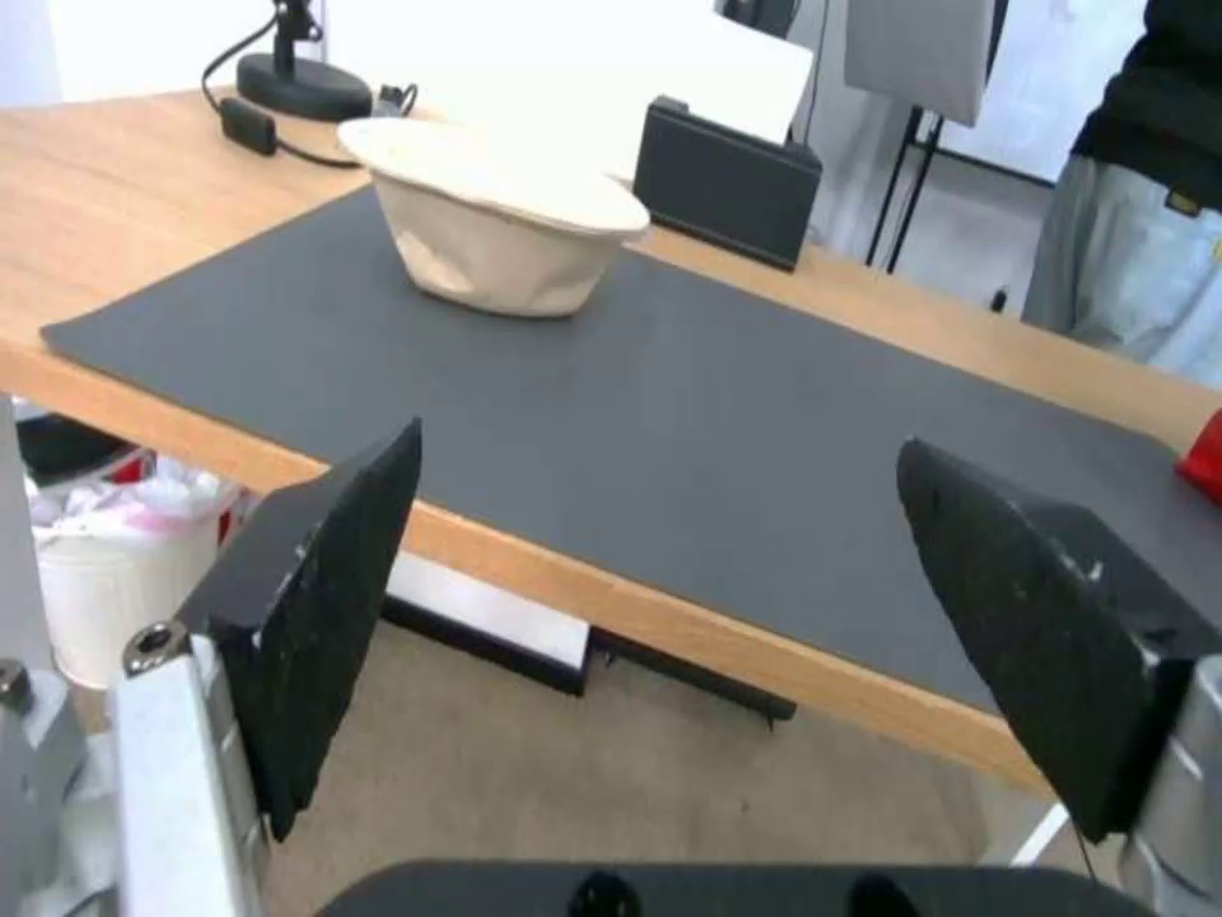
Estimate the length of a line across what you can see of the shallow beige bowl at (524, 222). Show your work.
Actual size ≈ 17.7 cm
Endpoints: (381, 210), (644, 232)
Size in pixels = √((644 − 381)² + (232 − 210)²) = 264 px
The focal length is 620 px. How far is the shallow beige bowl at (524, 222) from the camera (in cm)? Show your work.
Depth = focal length × actual size ÷ size in pixels = 620 × 17.7 ÷ 264 = 41.6 cm
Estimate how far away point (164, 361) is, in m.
0.318
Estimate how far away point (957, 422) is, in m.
0.510
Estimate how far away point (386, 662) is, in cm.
124.7
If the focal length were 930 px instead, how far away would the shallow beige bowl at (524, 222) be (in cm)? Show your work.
Depth = focal length × actual size ÷ size in pixels = 930 × 17.7 ÷ 264 = 62.4 cm
